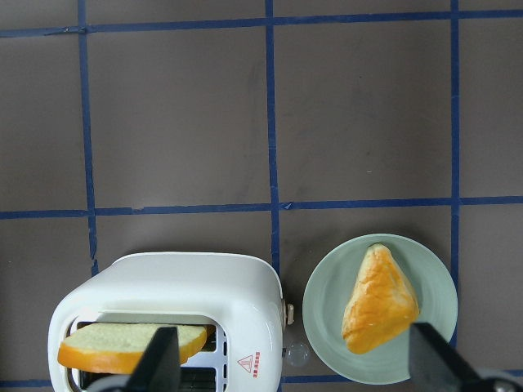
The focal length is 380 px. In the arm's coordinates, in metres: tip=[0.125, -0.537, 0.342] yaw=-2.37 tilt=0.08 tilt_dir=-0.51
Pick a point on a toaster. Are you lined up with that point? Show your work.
Toaster: at (227, 291)
Spot straight below the gripper: (279, 235)
Error right in the image ≈ -0.051 m
Error up in the image ≈ -0.035 m
Image right, in the arm's axes = (cos(yaw), sin(yaw)) = (cos(-2.37), sin(-2.37)) = (-0.717, -0.697)
Image up, in the arm's axes = (-sin(yaw), cos(yaw)) = (0.697, -0.717)
Move = error right × image right + error up × image up = -0.051 × (-0.717, -0.697) + (-0.035) × (0.697, -0.717) = (0.012, 0.061) m
Target = tip + move = (0.125, -0.537) + (0.012, 0.061) = (0.137, -0.476) m
Distance to move = √(0.012² + 0.061²) = 0.062 m
Lined up (within 0.02 m)? 0.062 ≥ 0.02, so no
